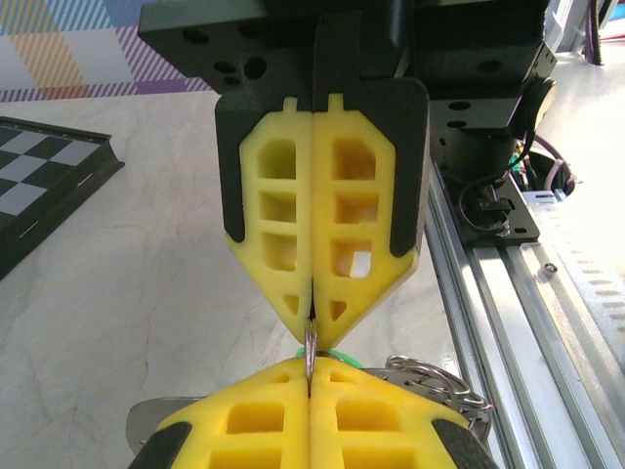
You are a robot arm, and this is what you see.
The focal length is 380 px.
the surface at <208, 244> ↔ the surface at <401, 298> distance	18.9 centimetres
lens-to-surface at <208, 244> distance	37.6 centimetres
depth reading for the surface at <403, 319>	30.8 centimetres
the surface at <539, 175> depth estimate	41.6 centimetres
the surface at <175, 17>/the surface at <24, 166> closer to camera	the surface at <175, 17>
